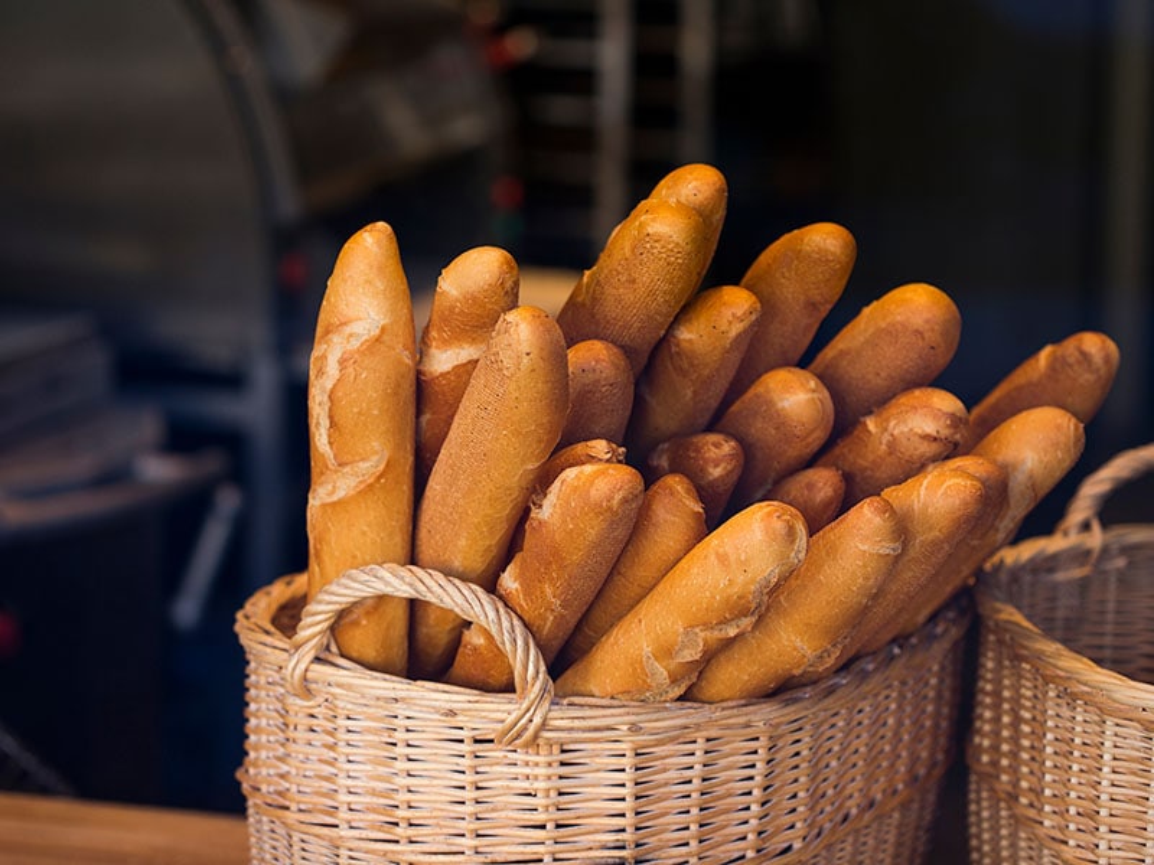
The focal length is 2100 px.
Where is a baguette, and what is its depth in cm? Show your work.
Pixel: (362, 438)
Endpoints: (362, 663), (367, 227)
Size in the image = √((367 − 362)² + (663 − 227)²) = 436 px
True size ≈ 26.5 cm
Depth = focal length × true size / size in the image = 2100 × 26.5 / 436 = 127.6 cm
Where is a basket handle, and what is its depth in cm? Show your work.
Pixel: (447, 599)
Endpoints: (318, 596), (551, 679)
Size in the image = √((551 − 318)² + (679 − 596)²) = 247 px
True size ≈ 14.5 cm
Depth = focal length × true size / size in the image = 2100 × 14.5 / 247 = 123.3 cm
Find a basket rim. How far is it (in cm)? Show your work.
Pixel: (603, 705)
Endpoints: (240, 636), (961, 636)
Size in the image = 961 − 240 = 721 px
True size ≈ 44.7 cm
Depth = focal length × true size / size in the image = 2100 × 44.7 / 721 = 130.2 cm
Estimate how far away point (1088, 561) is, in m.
1.57
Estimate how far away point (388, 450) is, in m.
1.27
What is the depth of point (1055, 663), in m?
1.33
